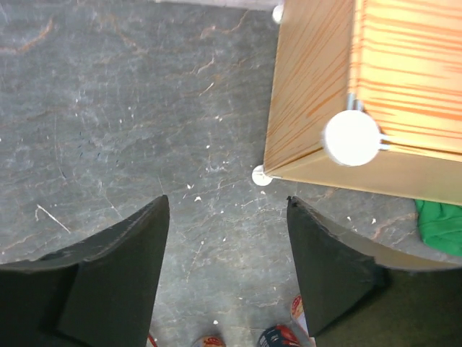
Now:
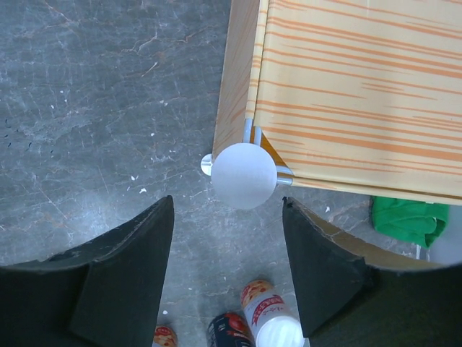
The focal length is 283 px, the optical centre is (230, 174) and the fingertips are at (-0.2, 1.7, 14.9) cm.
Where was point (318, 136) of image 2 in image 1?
[410, 109]
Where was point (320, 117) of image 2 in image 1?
[411, 94]
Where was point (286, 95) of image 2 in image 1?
[382, 76]
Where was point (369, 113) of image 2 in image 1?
[453, 90]
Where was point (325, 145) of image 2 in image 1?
[416, 117]
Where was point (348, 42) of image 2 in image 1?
[432, 34]
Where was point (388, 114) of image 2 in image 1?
out of view
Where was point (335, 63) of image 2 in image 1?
[422, 50]
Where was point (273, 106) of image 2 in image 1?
[371, 84]
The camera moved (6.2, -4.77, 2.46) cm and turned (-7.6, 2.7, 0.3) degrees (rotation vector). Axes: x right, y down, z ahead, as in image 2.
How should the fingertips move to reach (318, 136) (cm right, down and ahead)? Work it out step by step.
Same point in image 1: (410, 109)
Lens distortion: small
Without the rotation = (410, 109) rotated by (7.6, -2.7, -0.3) degrees = (398, 70)
Shift in x = 398 − 318 = 80 px
Pixels from centre = 398 − 230 = 168 px
Depth = (focal length × move right − pixels from centre × move ahead) ÷ shift = (283 × 6.2 − 168 × 2.46) ÷ 80 = (1754.6 − 413.28) ÷ 80 = 1341.32 ÷ 80 = 16.8 cm
Right of the camera = (x − centre x) × depth ÷ focal length = (318 − 230) × 16.8 ÷ 283 = 5.2 cm
Down from the camera = (y − centre y) × depth ÷ focal length = (136 − 174) × 16.8 ÷ 283 = -2.3 cm
Offset = (right, down, depth) − fingertips = (5.2, -2.3, 16.8) − (-0.2, 1.7, 14.9) = (5.4, -4.0, 1.9) cm
Between the fingers? no
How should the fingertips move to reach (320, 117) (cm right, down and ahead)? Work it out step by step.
Same point in image 1: (411, 94)
Lens distortion: small
Without the rotation = (411, 94) rotated by (7.6, -2.7, -0.3) degrees = (400, 54)
Shift in x = 400 − 320 = 80 px
Pixels from centre = 400 − 230 = 170 px
Depth = (focal length × move right − pixels from centre × move ahead) ÷ shift = (283 × 6.2 − 170 × 2.46) ÷ 80 = (1754.6 − 418.2) ÷ 80 = 1336.4 ÷ 80 = 16.7 cm
Right of the camera = (x − centre x) × depth ÷ focal length = (320 − 230) × 16.7 ÷ 283 = 5.3 cm
Down from the camera = (y − centre y) × depth ÷ focal length = (117 − 174) × 16.7 ÷ 283 = -3.4 cm
Offset = (right, down, depth) − fingertips = (5.3, -3.4, 16.7) − (-0.2, 1.7, 14.9) = (5.5, -5.1, 1.8) cm
Between the fingers? no
